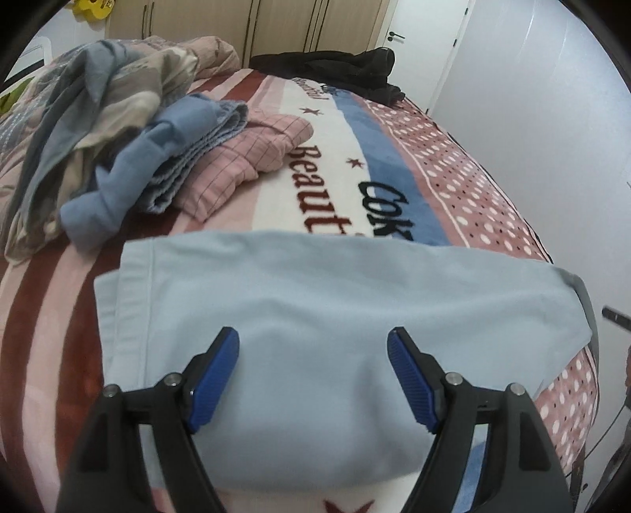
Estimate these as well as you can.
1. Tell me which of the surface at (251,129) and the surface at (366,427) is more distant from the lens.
The surface at (251,129)
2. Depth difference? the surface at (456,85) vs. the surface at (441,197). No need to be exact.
Approx. 131 centimetres
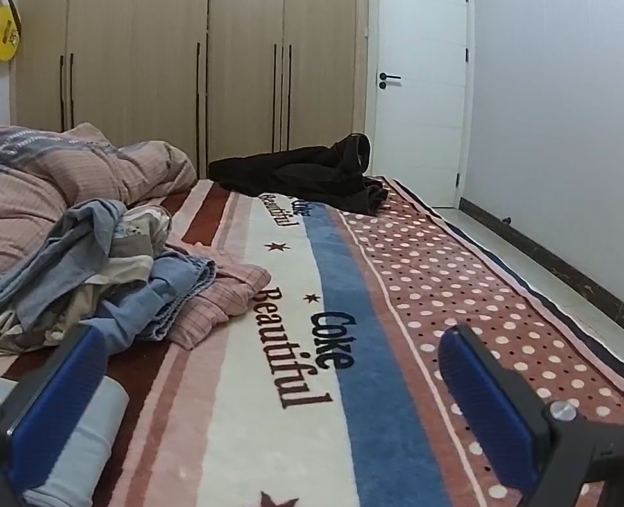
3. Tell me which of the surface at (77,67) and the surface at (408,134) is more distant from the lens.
The surface at (408,134)
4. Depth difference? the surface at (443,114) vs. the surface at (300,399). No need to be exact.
Approx. 234 centimetres
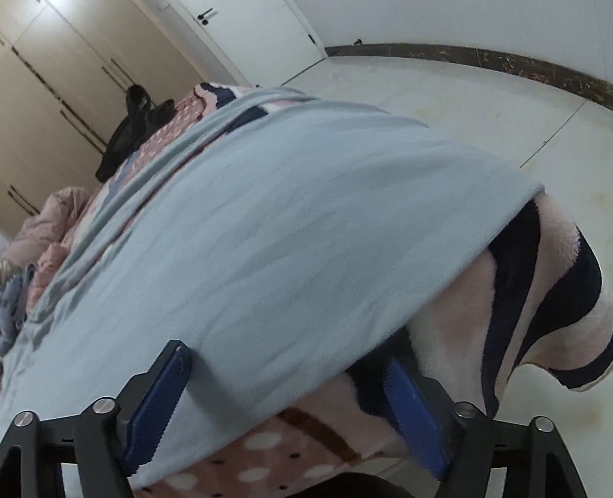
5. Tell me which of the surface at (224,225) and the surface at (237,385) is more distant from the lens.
The surface at (224,225)
